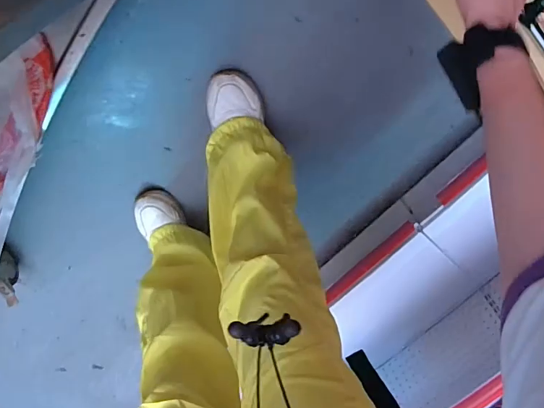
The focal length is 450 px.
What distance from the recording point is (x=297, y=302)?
0.524 m

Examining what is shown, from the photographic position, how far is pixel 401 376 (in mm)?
1187

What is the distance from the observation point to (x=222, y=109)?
2.714 feet

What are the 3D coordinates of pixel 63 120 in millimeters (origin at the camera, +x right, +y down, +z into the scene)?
(-444, -173, 856)

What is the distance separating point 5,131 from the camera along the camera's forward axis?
0.640 metres

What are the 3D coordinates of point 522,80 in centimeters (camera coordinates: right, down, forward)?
(18.9, -9.7, 29.2)

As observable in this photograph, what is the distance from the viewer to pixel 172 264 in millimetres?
903

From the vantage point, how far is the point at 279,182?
0.762 metres

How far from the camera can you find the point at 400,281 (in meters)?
1.035

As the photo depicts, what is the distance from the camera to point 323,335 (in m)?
0.502

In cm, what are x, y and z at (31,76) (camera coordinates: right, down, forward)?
(-36.7, -18.9, 57.8)

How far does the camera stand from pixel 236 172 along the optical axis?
788mm
